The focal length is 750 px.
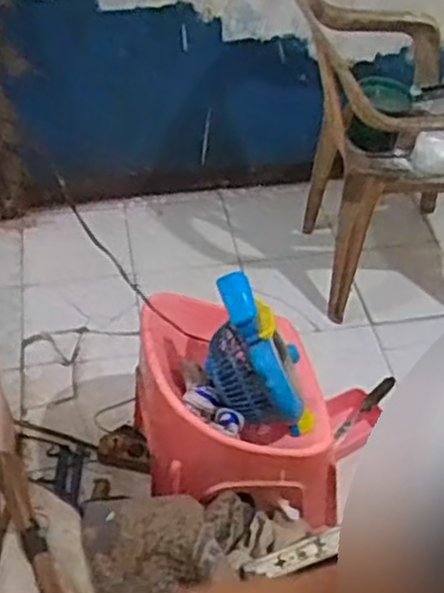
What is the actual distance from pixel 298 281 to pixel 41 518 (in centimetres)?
98.7

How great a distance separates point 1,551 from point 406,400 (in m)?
0.989

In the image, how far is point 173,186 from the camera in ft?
6.939

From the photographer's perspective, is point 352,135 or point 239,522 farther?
point 352,135

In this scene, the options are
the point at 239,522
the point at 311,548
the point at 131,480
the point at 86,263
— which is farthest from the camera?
the point at 86,263

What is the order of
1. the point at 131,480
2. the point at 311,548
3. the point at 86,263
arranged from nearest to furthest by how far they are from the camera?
1. the point at 311,548
2. the point at 131,480
3. the point at 86,263

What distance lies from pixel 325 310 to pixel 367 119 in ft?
1.891

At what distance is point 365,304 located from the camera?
6.352 feet

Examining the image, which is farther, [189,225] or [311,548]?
[189,225]

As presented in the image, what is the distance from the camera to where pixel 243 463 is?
1.294 metres

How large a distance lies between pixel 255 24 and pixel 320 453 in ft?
3.530

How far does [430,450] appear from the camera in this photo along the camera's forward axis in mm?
1777

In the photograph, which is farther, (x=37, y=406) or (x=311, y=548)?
(x=37, y=406)

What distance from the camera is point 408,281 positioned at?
1957mm

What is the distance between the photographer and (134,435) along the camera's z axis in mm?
1572

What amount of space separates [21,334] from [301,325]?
67.2 cm

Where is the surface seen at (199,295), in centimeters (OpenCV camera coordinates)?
(-5.7, -0.2, 194.6)

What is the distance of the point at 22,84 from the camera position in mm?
1845

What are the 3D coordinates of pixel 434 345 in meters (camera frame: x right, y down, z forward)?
(0.530, 0.120, 1.841)

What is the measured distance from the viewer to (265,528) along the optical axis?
1294mm

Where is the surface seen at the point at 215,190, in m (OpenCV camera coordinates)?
(-0.018, -0.293, 2.124)

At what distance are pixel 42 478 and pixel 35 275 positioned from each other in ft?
1.818

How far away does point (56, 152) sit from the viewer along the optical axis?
2.001 metres
